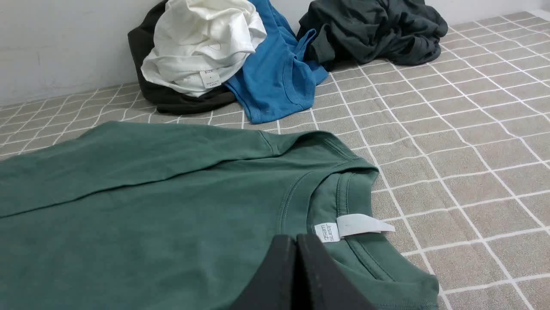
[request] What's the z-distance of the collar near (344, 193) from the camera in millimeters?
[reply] 362
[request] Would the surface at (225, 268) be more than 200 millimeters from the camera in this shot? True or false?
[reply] true
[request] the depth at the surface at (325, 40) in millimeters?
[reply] 596
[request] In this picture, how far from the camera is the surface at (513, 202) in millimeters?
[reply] 341
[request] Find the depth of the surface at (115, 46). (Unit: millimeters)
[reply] 718
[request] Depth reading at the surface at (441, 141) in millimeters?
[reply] 431
